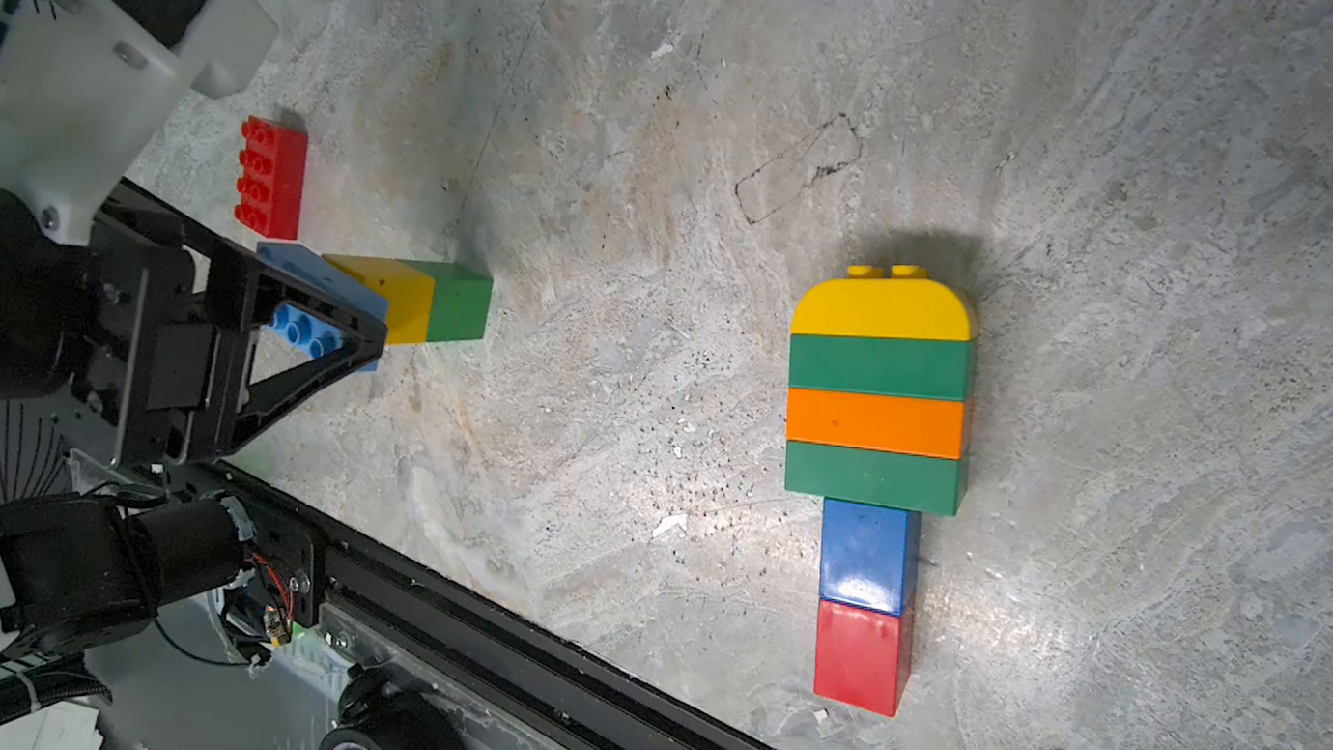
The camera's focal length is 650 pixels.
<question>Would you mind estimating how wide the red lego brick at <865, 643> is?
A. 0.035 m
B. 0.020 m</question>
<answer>A.</answer>
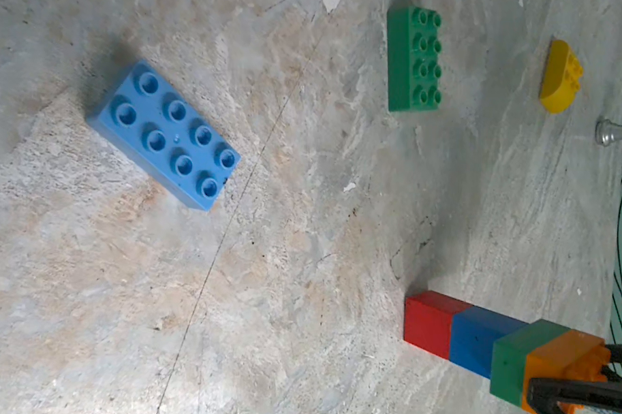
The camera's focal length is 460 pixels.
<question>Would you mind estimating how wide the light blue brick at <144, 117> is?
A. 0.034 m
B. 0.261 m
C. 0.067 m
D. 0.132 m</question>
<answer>A.</answer>
